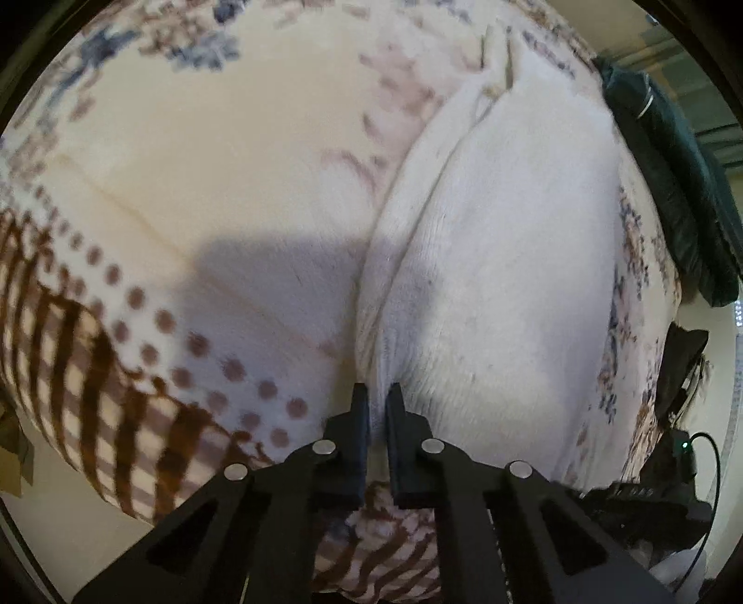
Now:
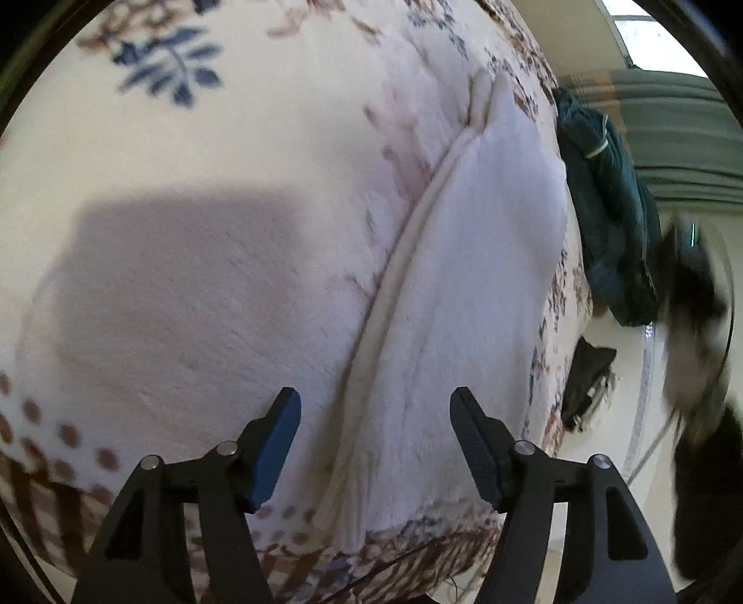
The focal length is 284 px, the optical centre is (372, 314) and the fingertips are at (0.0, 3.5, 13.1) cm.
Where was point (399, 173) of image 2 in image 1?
[399, 94]
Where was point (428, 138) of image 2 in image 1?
[430, 73]
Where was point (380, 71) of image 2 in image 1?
[371, 33]
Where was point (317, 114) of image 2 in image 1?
[313, 61]
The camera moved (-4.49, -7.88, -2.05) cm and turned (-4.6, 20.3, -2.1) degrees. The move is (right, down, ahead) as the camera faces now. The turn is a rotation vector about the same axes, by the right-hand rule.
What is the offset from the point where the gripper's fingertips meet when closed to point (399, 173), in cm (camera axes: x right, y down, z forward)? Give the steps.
Same point in image 1: (399, 94)
Lens distortion: too large to triangulate
Depth by eye ≈ 16.1 cm
Right of the camera ≈ 1.7 cm
Down from the camera ≈ -8.8 cm
Offset = (right, down, depth) - fingertips = (1.7, -8.8, 16.1) - (0.0, 3.5, 13.1) = (1.7, -12.3, 3.0) cm
Between the fingers? no
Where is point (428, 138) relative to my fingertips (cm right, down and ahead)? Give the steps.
Same point in image 1: (430, 73)
Lens distortion: too large to triangulate
Depth by eye ≈ 18.0 cm
Right of the camera ≈ 4.2 cm
Down from the camera ≈ -13.1 cm
Offset = (right, down, depth) - fingertips = (4.2, -13.1, 18.0) - (0.0, 3.5, 13.1) = (4.2, -16.6, 4.9) cm
Between the fingers? no
